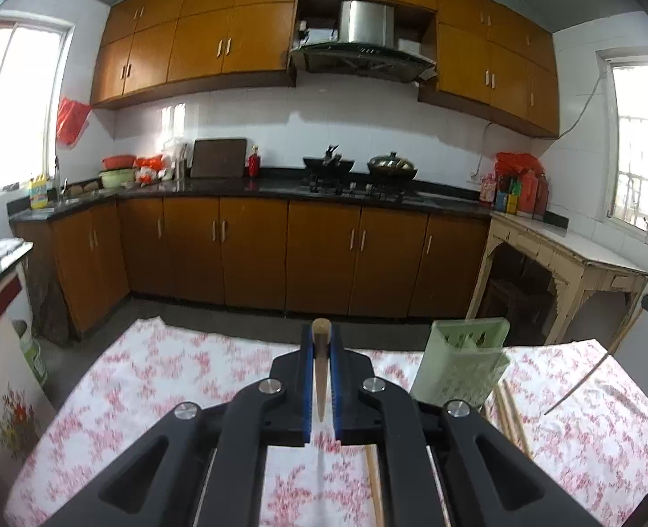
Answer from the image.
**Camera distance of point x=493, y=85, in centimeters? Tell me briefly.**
Point x=493, y=85 lies at roughly 125.9 cm from the camera.

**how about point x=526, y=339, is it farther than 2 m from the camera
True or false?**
false

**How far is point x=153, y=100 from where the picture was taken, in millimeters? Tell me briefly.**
From the viewpoint of this photo, point x=153, y=100 is 1585 mm away.

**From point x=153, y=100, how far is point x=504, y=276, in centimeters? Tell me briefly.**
Going straight from point x=153, y=100 to point x=504, y=276 covers 282.5 cm.

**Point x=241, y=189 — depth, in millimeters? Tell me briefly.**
The camera sees point x=241, y=189 at a depth of 1385 mm.

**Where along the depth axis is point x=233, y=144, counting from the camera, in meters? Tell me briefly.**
From the lens, point x=233, y=144 is about 1.746 m away.

